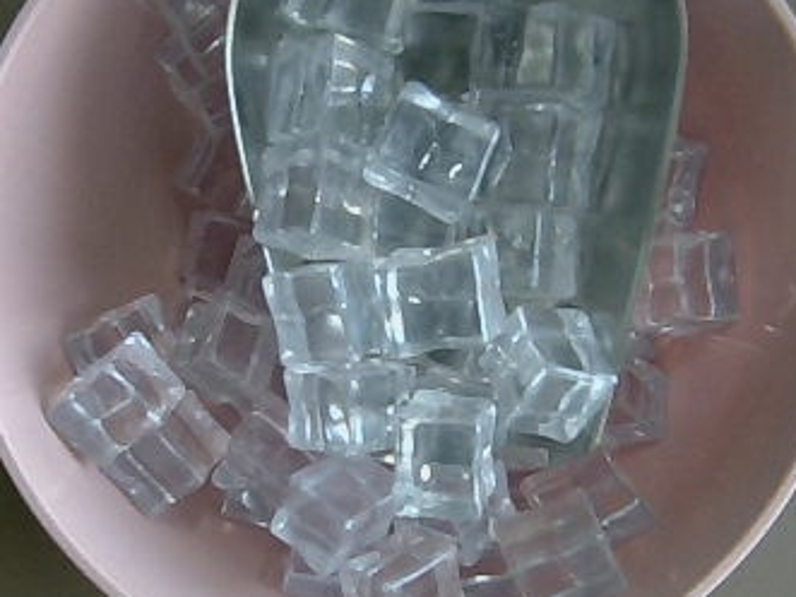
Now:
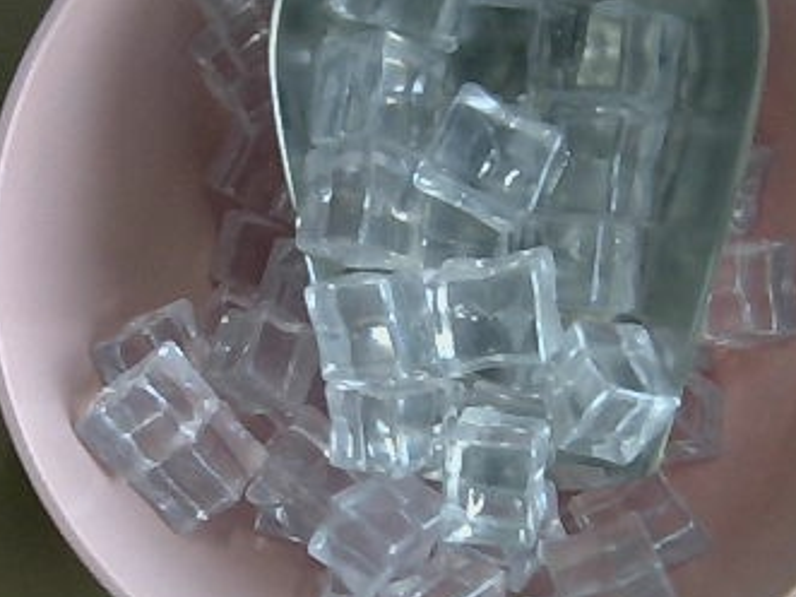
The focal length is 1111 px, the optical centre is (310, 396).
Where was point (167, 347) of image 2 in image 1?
[133, 337]
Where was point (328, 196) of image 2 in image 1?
[283, 190]
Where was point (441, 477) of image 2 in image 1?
[395, 459]
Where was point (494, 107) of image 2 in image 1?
[436, 103]
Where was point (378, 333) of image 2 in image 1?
[332, 320]
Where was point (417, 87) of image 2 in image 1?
[366, 88]
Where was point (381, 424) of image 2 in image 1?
[334, 407]
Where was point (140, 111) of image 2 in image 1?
[108, 115]
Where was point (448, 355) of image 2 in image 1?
[398, 338]
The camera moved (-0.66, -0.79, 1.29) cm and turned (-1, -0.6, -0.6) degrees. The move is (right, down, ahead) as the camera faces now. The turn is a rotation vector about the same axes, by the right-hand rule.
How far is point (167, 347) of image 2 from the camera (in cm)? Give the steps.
Same point in image 1: (133, 337)
Lens distortion: small
With the camera's turn undone = (133, 337) rotated by (1, 0.6, 0.6) degrees = (145, 316)
Disparity in y = 316 - 347 = -31 px
Pixels from centre = 316 - 396 = -80 px
Depth = (focal length * move down - pixels from centre * move ahead) / disparity = (1111 * (-0.79) - (-80) * 1.29) / (-31) = (-877.69 - (-103.2)) / (-31) = -774.49 / (-31) = 25.0 cm
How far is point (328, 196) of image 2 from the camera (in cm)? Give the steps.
Same point in image 1: (283, 190)
Lens distortion: small
With the camera's turn undone = (283, 190) rotated by (1, 0.6, 0.6) degrees = (297, 170)
Disparity in x = 297 - 328 = -31 px
Pixels from centre = 297 - 310 = -13 px
Depth = (focal length * move right - pixels from centre * move ahead) / disparity = (1111 * (-0.66) - (-13) * 1.29) / (-31) = (-733.26 - (-16.77)) / (-31) = -716.49 / (-31) = 23.1 cm
